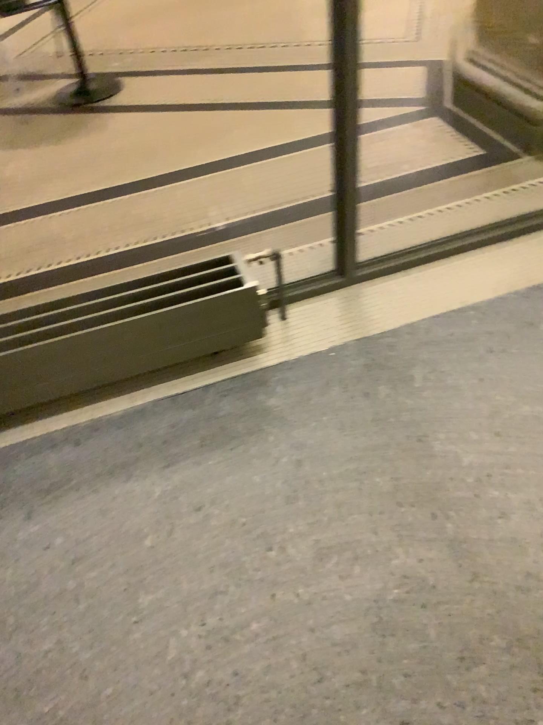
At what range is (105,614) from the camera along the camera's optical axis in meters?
1.37

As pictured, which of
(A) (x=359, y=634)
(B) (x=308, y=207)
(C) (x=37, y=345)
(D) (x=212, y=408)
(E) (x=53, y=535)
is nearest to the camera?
(A) (x=359, y=634)

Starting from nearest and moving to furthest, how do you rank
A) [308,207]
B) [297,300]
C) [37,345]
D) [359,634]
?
1. [359,634]
2. [37,345]
3. [297,300]
4. [308,207]

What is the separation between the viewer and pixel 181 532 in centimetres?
150

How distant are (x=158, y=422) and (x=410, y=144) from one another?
1.99 metres

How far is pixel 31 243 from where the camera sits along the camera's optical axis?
263 centimetres

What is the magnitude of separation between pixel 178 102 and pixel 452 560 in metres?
3.23

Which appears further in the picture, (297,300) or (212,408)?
(297,300)

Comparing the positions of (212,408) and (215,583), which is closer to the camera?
(215,583)

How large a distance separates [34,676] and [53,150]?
2.84 metres

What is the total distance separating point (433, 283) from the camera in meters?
2.13

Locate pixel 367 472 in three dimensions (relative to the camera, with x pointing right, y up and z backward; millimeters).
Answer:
(258, -313, -1586)

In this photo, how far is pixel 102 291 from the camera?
1822 millimetres

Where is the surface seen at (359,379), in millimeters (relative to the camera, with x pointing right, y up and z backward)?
(272, -75, -1827)

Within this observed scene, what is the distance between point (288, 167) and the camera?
114 inches

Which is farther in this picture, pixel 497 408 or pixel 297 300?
pixel 297 300

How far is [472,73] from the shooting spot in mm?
2924

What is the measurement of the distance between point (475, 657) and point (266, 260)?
1.39 metres

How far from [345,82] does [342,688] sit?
1.60 metres

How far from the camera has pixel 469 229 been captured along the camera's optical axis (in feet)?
7.68

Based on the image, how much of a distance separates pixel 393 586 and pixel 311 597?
19 centimetres

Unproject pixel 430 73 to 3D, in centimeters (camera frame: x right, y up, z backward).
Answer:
(87, 153, -326)

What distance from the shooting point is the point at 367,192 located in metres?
2.62
